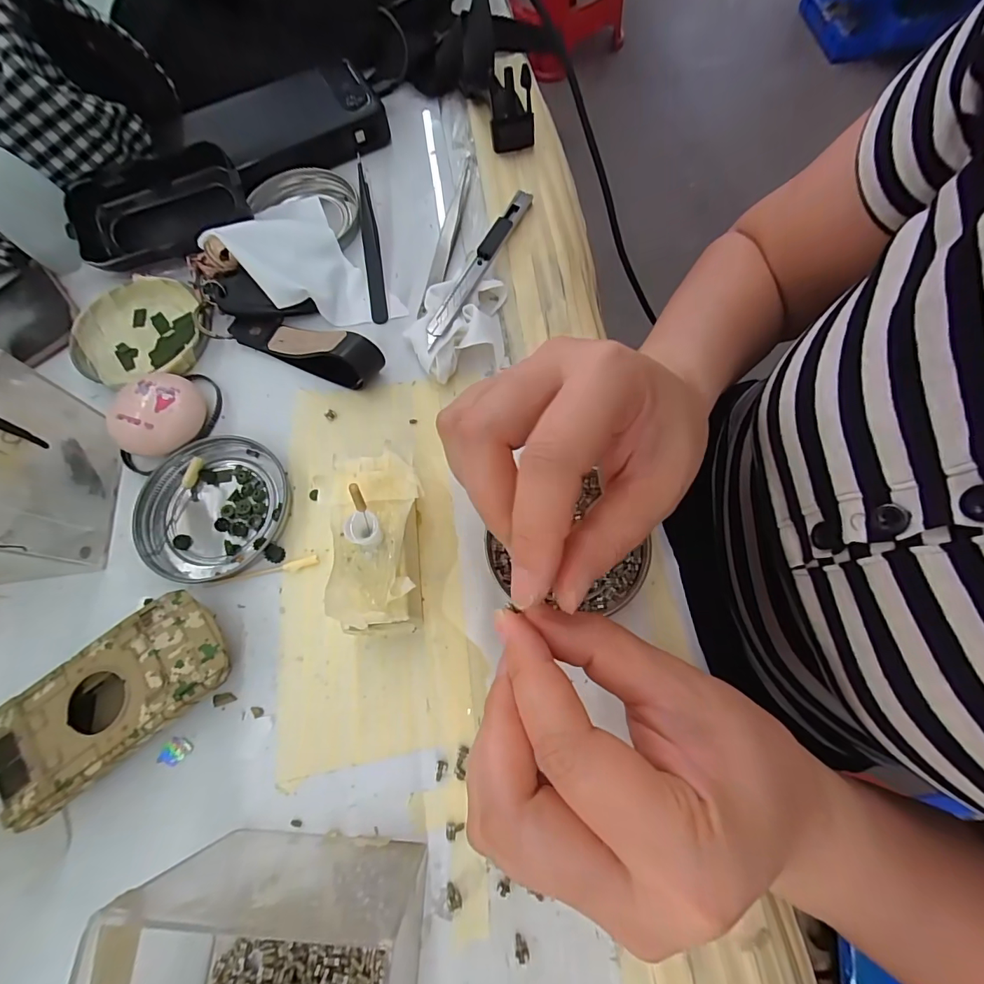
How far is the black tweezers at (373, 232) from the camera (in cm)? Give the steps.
Opposite edges: (360, 161), (381, 325)
Real size parallel to the image plane ≈ 11.1 cm
Size in pixels = √((381 − 360)² + (325 − 161)²) = 165 px
Focal length ≈ 440 px
Depth = focal length × real size ÷ size in pixels = 440 × 11.1 ÷ 165 = 29.6 cm
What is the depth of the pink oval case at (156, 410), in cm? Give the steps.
Opposite edges: (106, 416), (207, 416)
Real size parallel to the image plane ≈ 5.7 cm
Size in pixels = 207 − 106 = 101 px
Depth = focal length × real size ÷ size in pixels = 440 × 5.7 ÷ 101 = 24.8 cm
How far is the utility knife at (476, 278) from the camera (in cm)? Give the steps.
Opposite edges: (529, 192), (427, 346)
Real size parallel to the image plane ≈ 11.5 cm
Size in pixels = √((529 − 427)² + (346 − 192)²) = 185 px
Depth = focal length × real size ÷ size in pixels = 440 × 11.5 ÷ 185 = 27.4 cm
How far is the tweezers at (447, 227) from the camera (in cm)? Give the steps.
Opposite edges: (467, 155), (421, 315)
Real size parallel to the image plane ≈ 11.1 cm
Size in pixels = √((467 − 421)² + (315 − 155)²) = 166 px
Depth = focal length × real size ÷ size in pixels = 440 × 11.1 ÷ 166 = 29.4 cm
